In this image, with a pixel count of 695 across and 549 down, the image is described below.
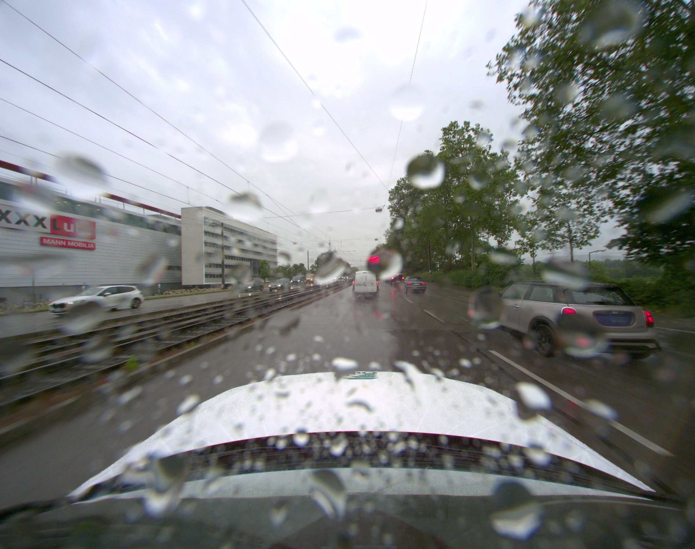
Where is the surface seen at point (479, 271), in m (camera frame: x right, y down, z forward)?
(12.20, -0.09, 25.02)

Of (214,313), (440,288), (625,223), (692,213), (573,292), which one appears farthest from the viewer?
(440,288)

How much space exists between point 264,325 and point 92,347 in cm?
419

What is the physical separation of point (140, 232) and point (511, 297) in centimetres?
10182

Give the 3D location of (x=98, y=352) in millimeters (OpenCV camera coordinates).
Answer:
(-6485, 1996, 6654)

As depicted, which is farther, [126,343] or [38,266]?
[38,266]

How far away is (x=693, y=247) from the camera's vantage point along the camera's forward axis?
7953 millimetres

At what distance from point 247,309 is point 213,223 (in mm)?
16160

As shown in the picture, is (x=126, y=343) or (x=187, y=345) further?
(x=126, y=343)

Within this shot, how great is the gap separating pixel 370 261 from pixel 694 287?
12386 millimetres

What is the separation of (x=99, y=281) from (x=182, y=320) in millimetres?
81859

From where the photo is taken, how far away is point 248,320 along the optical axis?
1033 centimetres

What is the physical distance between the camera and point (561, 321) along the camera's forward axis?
442cm

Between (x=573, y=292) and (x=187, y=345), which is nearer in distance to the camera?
(x=573, y=292)

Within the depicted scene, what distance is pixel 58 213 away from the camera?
59.9 metres

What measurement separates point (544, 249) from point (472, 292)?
6223 mm

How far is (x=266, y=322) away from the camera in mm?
8357

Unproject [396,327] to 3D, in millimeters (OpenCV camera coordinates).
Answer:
(1282, 1555, 7572)

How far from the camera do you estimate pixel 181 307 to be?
14800mm

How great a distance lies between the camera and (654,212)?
7968 mm

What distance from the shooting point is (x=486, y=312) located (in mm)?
7144

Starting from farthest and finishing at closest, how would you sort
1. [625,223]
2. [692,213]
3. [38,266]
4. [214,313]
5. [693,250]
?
1. [38,266]
2. [214,313]
3. [625,223]
4. [693,250]
5. [692,213]

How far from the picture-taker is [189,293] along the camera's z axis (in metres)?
41.7
